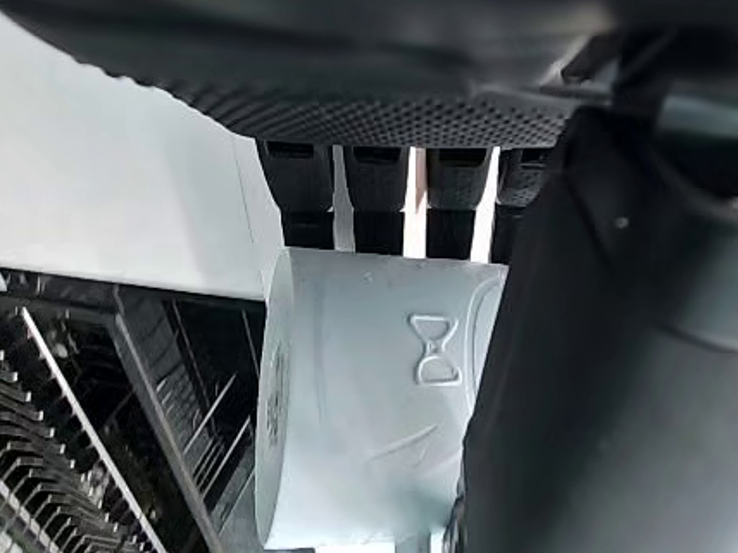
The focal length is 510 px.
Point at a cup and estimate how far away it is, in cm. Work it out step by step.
Location: (376, 340)
Edge pixels: (361, 541), (389, 256)
Apparent size = sqrt((389 - 361)^2 + (541 - 256)^2) = 286 px
True size: about 6.3 cm
Distance = focal length * true size / apparent size = 510 * 6.3 / 286 = 11.2 cm
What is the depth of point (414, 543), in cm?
10.5
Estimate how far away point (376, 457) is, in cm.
10.2
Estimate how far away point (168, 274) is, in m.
0.272
